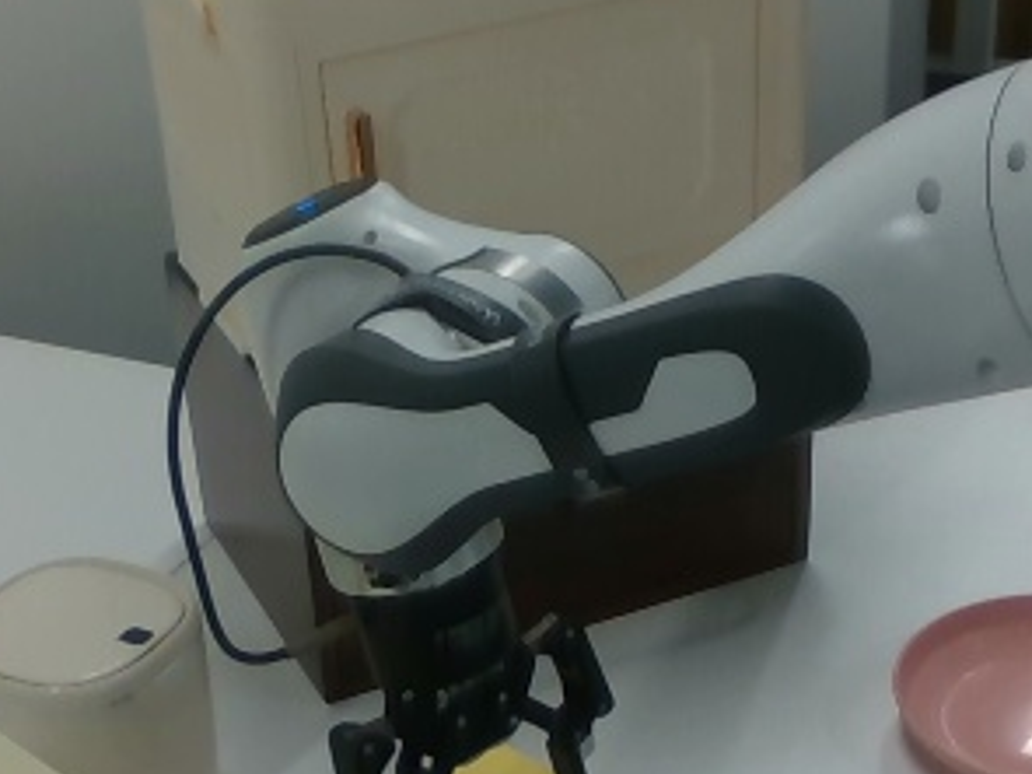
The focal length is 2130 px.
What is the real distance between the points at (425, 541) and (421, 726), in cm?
20.8
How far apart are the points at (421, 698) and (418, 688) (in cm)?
1.5
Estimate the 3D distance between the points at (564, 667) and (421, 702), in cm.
9.2
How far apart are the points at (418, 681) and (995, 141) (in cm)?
40.6
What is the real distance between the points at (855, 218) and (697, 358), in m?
0.07
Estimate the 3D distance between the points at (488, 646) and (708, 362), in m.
0.29
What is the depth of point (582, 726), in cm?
107.4
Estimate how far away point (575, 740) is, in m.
1.07
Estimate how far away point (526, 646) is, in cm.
104.8
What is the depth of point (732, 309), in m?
0.73
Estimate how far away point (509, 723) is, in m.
1.05
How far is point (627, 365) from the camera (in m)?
0.75
